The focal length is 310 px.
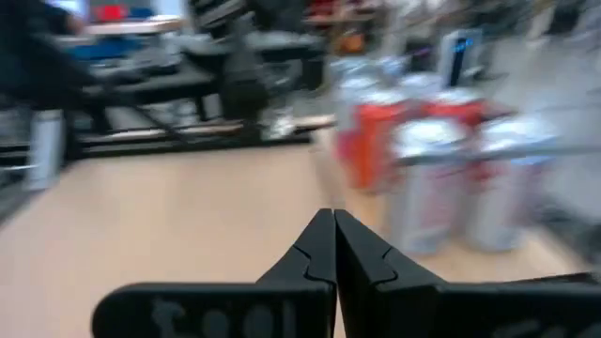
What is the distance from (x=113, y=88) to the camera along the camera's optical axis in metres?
0.59

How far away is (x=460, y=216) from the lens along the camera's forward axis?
0.31m

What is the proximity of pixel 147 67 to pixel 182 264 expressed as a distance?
1.02 m

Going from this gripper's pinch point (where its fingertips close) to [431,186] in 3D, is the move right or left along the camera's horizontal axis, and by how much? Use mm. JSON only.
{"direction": "right", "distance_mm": 104}

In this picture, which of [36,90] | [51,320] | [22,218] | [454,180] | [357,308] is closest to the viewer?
[357,308]

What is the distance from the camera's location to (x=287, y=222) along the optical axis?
1.468 ft

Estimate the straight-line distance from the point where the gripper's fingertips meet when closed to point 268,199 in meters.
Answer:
0.40

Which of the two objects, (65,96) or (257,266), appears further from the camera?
(65,96)

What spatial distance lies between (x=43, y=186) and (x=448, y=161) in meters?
0.67

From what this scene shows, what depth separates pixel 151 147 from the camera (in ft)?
2.19

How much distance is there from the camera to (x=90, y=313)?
0.31 m

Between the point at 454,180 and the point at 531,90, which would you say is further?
the point at 531,90

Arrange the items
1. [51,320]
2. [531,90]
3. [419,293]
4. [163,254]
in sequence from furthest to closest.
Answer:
[531,90] > [163,254] > [51,320] > [419,293]

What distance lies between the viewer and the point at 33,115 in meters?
0.58

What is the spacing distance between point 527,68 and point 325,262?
5.40 metres

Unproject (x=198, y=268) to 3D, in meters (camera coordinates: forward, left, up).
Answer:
(0.365, 0.129, -0.120)

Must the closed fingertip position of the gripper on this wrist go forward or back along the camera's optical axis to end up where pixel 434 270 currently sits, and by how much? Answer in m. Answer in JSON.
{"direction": "forward", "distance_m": 0.189}

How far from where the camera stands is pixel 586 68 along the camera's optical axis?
3.98 metres

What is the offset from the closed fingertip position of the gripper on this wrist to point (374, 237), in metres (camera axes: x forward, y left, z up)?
(-0.029, -0.008, 0.001)

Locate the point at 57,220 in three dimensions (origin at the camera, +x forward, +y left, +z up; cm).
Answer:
(46.0, 38.1, -7.7)

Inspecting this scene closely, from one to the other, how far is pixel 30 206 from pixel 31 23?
310mm

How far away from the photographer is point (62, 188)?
546 mm

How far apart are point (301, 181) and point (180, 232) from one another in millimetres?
221

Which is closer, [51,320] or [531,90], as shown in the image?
[51,320]

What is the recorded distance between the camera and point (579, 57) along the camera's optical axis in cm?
407.5

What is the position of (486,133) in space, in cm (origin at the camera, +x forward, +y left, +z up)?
(28.4, -17.2, 3.5)

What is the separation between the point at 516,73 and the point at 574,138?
1907mm
